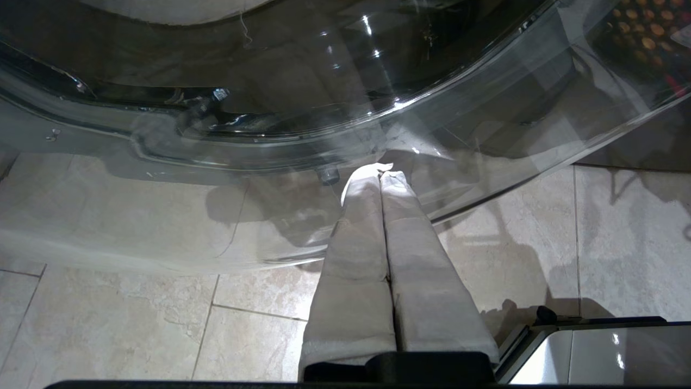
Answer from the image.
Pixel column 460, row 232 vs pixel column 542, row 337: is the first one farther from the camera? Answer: Yes
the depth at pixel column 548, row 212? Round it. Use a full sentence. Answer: The distance from the camera to pixel column 548, row 212 is 72 cm.
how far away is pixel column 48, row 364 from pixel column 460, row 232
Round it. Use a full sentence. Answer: The distance separating pixel column 460, row 232 and pixel column 48, row 364 is roughly 81 cm.
